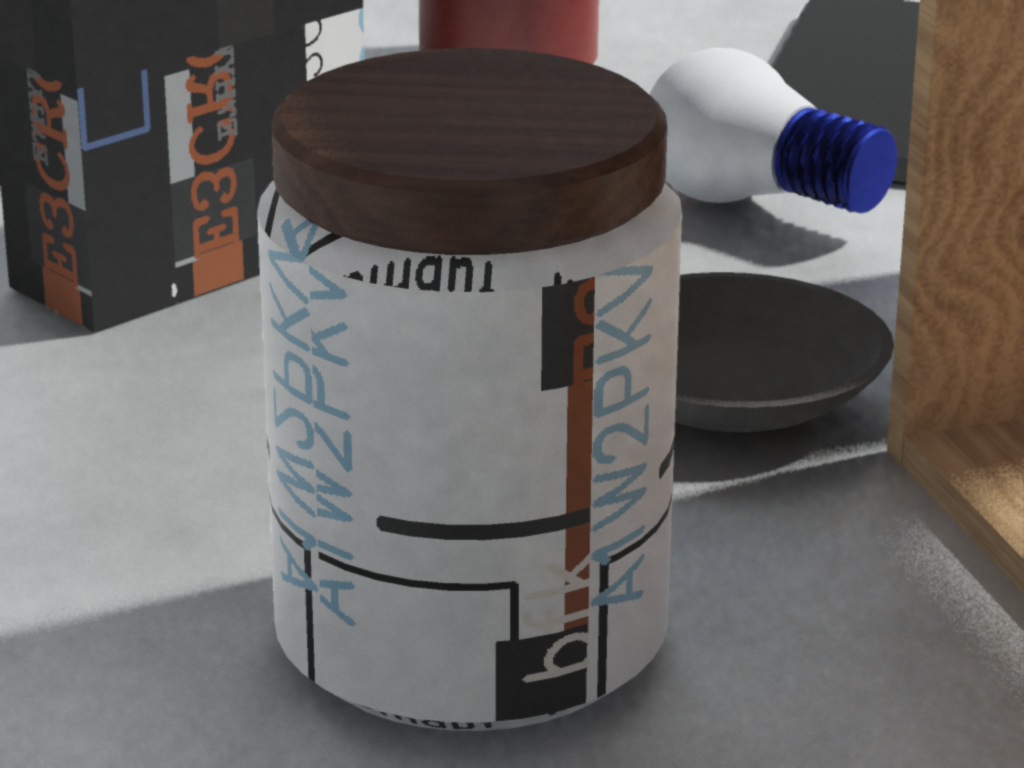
**the camera and the jar at <470, 383> less than 110 cm apart? Reply YES or NO.**
YES

**How far is the bowl at <770, 351> located from the bulb at <765, 137>?**
9.2 cm

**What's the distance to the surface at <269, 212> from the camera position?**
52.0 cm

